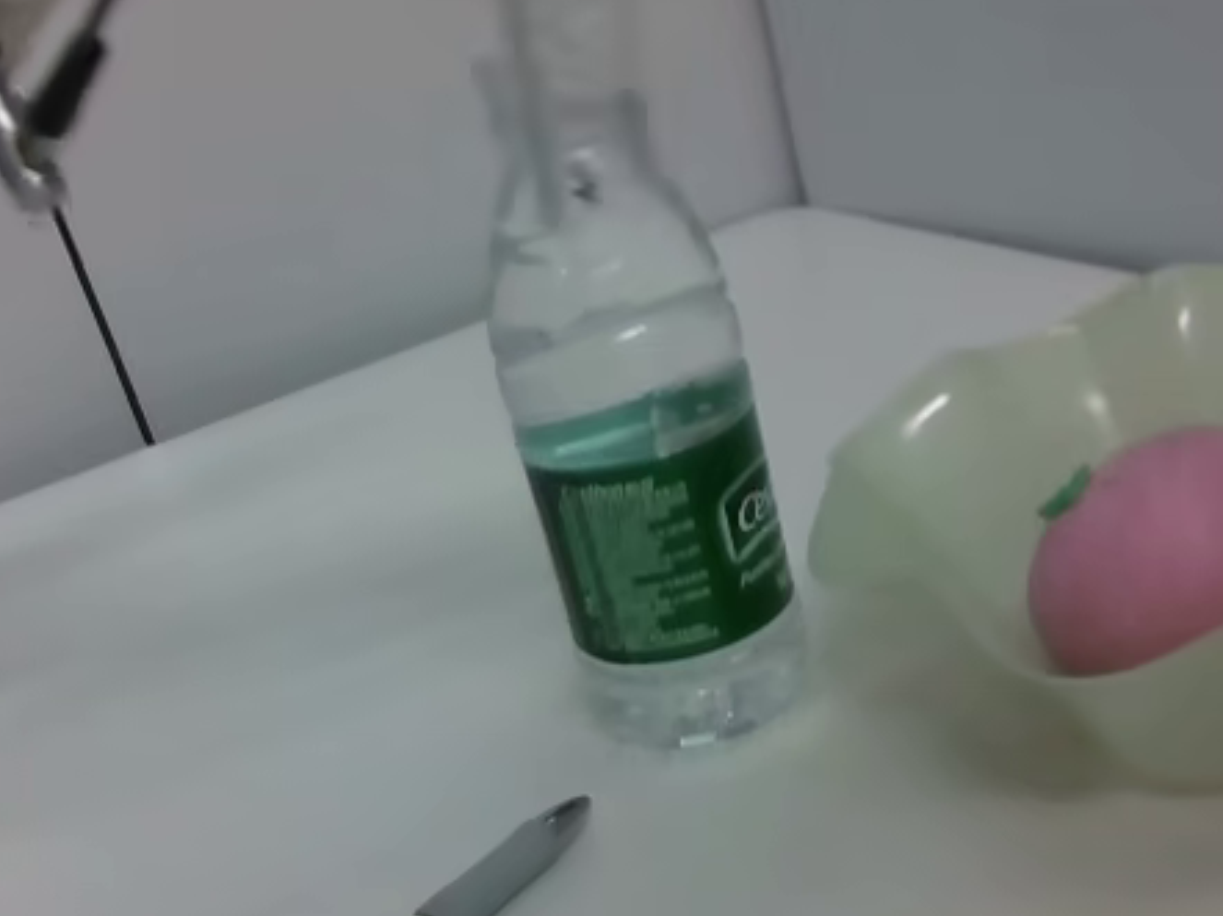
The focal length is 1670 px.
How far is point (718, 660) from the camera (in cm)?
41.5
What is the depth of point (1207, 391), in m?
0.47
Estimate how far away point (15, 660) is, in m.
0.60
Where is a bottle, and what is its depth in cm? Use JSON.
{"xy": [615, 333], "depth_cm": 38.6}
